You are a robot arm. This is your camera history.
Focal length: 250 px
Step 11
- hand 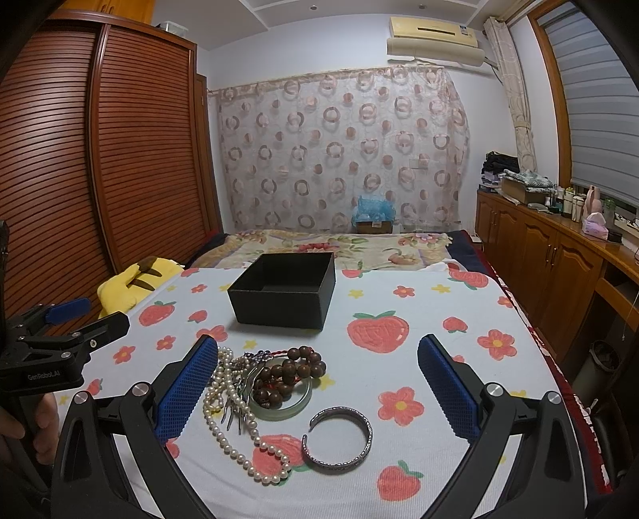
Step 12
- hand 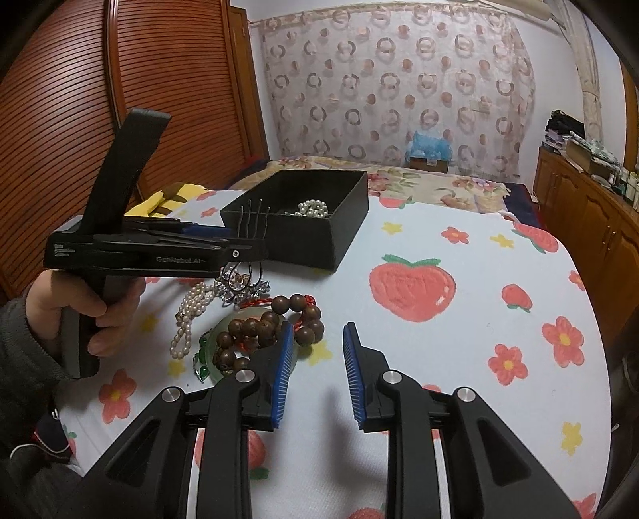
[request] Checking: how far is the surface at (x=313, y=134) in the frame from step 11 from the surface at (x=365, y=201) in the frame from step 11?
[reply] 77 cm.
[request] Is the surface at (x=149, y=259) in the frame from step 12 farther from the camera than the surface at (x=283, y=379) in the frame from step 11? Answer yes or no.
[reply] No.
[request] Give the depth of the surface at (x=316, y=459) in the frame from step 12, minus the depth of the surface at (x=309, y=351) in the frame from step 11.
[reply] -15 cm.
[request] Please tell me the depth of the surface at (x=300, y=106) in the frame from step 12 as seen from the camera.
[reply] 186 cm.
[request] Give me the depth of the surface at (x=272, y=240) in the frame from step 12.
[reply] 24 cm.
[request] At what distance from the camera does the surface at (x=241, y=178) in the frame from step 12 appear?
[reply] 118 cm.
